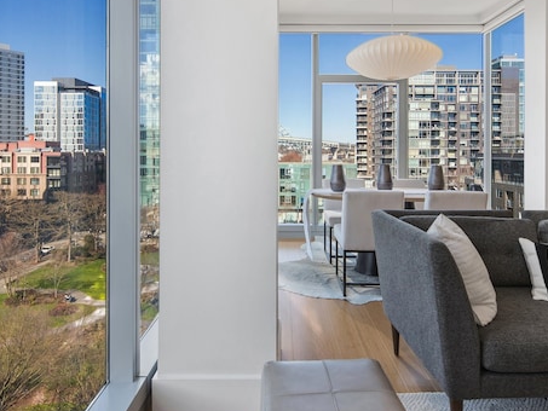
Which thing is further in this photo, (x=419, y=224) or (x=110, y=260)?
(x=419, y=224)

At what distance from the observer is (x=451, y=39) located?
6.23m

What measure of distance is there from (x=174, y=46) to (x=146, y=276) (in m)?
1.00

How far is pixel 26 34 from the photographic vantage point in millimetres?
1145

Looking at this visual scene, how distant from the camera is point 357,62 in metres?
4.90

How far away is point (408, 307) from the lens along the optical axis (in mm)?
2147

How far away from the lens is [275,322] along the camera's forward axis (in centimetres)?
196

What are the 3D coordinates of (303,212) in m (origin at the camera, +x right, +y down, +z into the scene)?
(0.38, 0.08, 6.01)

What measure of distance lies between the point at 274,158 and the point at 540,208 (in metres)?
3.75

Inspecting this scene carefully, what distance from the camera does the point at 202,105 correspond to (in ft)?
6.30

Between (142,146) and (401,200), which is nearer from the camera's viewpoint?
(142,146)

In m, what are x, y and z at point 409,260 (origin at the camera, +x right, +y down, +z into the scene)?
(0.59, 0.24, 2.03)

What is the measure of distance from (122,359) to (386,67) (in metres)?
3.93

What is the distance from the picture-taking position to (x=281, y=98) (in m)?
6.46

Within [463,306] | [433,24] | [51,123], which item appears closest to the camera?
[51,123]

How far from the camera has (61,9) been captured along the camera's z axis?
1.36 m

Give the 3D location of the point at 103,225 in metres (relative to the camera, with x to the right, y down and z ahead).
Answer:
(-0.68, 0.08, 1.89)

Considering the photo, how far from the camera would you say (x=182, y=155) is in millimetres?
1938

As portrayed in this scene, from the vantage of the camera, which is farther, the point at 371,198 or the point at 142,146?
the point at 371,198

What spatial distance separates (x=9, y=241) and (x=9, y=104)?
0.32 meters

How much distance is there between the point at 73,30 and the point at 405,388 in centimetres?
205

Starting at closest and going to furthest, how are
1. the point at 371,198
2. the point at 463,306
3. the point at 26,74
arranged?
the point at 26,74 → the point at 463,306 → the point at 371,198

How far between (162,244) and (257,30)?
3.15 feet
